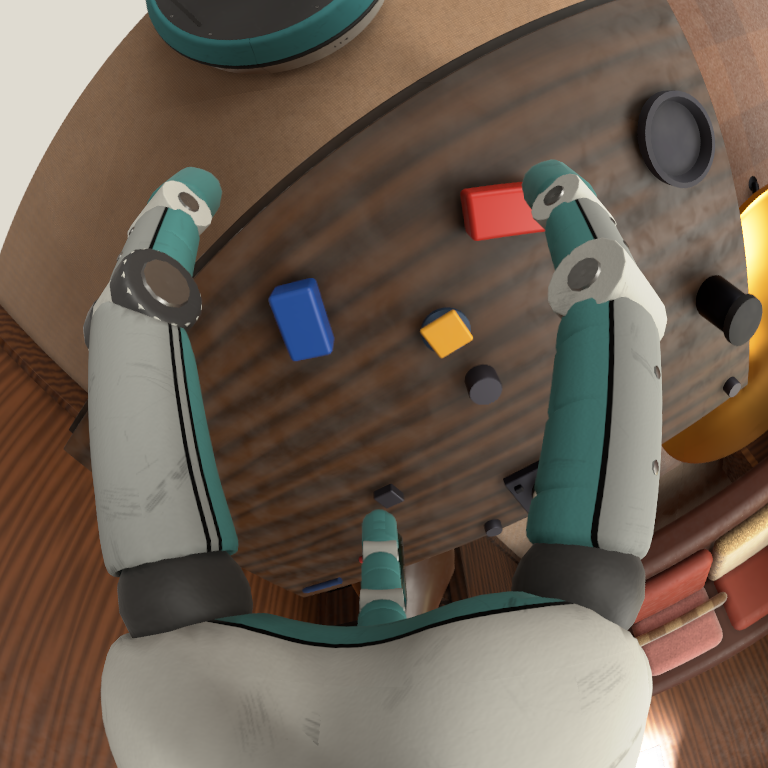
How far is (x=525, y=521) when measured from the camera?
6.715ft

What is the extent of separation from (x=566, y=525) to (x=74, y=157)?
1515 mm

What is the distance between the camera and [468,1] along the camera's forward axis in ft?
2.16

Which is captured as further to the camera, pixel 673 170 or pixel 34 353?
pixel 34 353

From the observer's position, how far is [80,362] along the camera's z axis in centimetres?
130.0

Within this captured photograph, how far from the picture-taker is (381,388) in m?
0.43

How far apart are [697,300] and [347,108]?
0.95 metres

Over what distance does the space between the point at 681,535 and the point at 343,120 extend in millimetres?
2321

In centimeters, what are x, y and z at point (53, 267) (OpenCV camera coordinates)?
(-126.0, -44.4, 104.1)

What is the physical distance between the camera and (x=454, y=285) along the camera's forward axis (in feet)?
1.17

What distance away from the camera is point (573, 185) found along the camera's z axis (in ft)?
0.24

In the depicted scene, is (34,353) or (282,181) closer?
(282,181)

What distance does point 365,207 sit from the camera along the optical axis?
1.016 ft

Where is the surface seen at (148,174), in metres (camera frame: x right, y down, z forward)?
(-0.727, -0.647, 0.912)

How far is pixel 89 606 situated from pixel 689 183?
1.90 metres

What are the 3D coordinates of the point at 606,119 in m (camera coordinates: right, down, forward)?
(0.203, -0.242, 0.252)

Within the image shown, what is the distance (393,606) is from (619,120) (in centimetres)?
41.1

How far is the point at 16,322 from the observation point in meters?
1.15

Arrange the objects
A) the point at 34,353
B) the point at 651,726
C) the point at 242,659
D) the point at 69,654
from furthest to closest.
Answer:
the point at 651,726 > the point at 34,353 > the point at 69,654 > the point at 242,659

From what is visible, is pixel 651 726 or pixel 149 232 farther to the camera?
pixel 651 726

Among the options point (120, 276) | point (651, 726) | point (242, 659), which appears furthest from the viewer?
point (651, 726)

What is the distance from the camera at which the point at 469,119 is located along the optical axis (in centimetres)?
26.3

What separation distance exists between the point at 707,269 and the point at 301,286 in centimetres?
46.8
